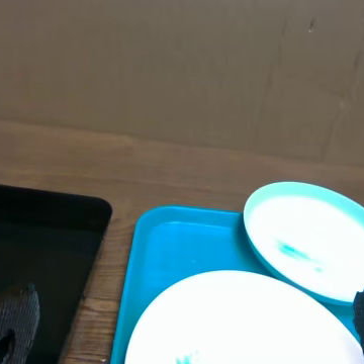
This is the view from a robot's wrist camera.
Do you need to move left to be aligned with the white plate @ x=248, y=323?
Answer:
No
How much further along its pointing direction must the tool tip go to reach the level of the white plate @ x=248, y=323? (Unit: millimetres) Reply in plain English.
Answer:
Ignoring sideways offset, the white plate @ x=248, y=323 is ahead of the fingertips along the tool axis by 134 mm.
